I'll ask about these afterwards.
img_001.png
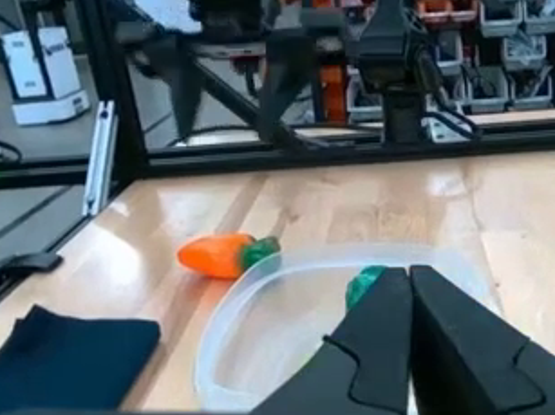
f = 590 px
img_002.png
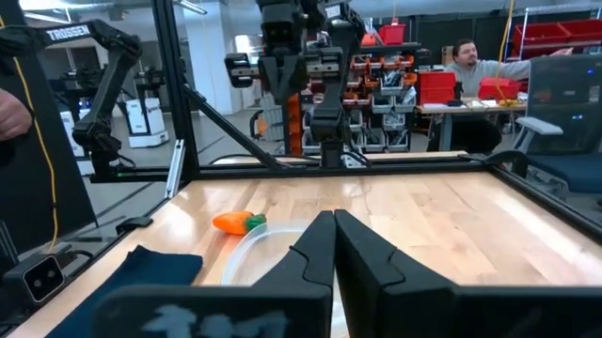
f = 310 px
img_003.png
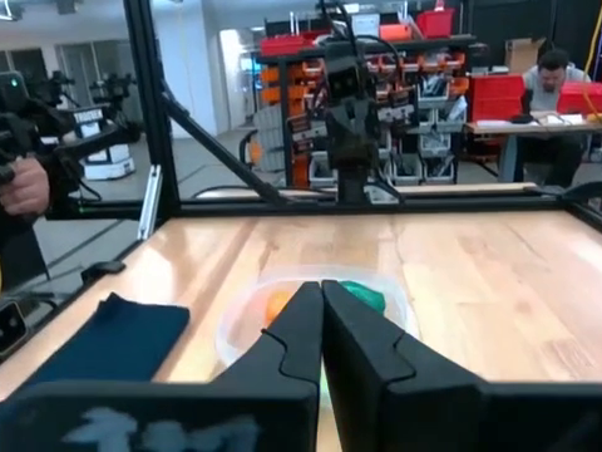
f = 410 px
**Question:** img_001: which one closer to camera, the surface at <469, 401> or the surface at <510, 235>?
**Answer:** The surface at <469, 401>

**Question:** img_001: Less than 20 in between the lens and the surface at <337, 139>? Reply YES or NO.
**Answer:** NO

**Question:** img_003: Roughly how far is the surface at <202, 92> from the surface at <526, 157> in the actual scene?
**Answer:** About 149.6 in

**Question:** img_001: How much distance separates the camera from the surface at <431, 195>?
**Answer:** About 25.3 in

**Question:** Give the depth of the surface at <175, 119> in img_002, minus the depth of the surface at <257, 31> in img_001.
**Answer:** 11.5 in

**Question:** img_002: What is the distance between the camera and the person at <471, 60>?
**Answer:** About 103.8 in

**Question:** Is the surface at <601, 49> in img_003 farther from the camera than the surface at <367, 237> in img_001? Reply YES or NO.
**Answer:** YES

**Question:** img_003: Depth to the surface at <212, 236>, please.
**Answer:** About 28.8 in

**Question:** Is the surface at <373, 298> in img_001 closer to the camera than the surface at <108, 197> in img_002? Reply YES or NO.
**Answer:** YES

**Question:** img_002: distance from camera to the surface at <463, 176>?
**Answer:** About 29.5 in

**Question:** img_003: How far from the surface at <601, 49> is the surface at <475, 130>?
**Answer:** About 94.8 in

